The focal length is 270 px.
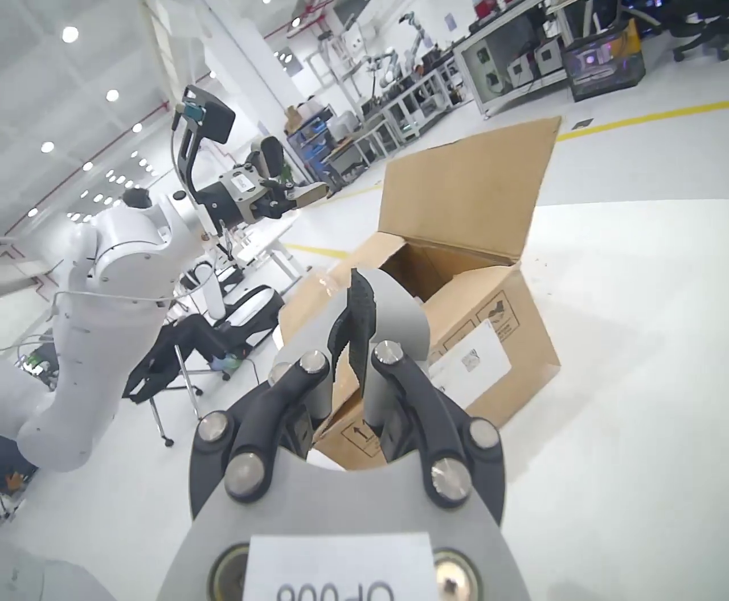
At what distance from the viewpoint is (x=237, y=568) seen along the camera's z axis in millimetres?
48

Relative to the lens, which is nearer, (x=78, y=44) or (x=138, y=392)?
(x=138, y=392)

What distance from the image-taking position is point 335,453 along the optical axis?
24.2 cm

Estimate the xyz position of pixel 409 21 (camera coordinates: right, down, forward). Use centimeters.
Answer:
(99.5, -473.7, 441.7)

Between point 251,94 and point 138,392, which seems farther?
point 251,94

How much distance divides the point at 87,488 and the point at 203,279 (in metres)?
2.166

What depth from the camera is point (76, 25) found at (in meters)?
3.896

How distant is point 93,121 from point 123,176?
1254 mm

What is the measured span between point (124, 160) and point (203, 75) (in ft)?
9.636

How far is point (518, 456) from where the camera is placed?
266 millimetres

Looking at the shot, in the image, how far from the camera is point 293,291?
289.4 cm

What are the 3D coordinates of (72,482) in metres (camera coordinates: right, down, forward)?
(-2.816, 1.904, 2.522)

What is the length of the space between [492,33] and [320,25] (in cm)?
527.9

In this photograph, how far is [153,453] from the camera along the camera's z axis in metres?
2.066

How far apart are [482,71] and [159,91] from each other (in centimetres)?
765.6

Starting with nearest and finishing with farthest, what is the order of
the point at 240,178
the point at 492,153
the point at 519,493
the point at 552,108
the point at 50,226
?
the point at 519,493, the point at 492,153, the point at 240,178, the point at 552,108, the point at 50,226

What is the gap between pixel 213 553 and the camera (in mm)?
48

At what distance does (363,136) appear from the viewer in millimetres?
5111

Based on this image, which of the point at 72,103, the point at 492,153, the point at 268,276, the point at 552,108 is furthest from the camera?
the point at 72,103

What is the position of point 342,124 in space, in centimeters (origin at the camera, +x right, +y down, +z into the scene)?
(-21.9, -339.5, 539.1)

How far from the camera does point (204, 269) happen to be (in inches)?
89.45

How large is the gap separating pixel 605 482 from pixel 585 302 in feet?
0.681

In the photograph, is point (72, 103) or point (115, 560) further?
point (72, 103)
